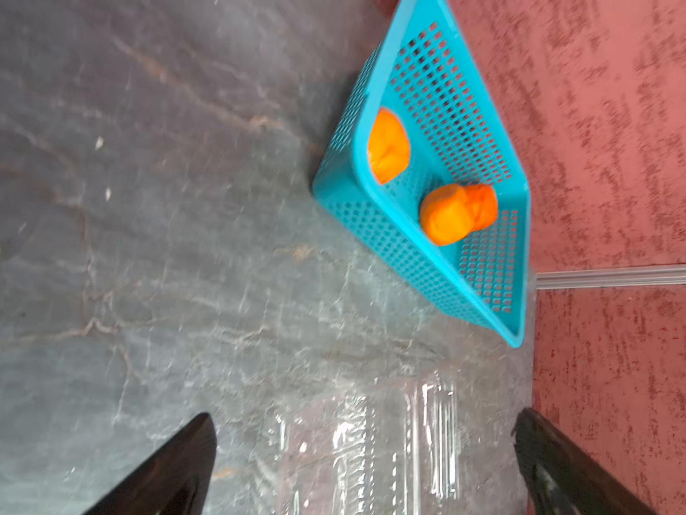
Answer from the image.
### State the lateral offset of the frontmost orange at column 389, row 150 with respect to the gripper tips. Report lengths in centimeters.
Right by 2.4 cm

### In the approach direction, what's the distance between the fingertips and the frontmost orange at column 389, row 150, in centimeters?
26.5 cm

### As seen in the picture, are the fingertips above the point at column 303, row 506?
Yes

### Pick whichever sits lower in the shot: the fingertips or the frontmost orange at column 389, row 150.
The fingertips

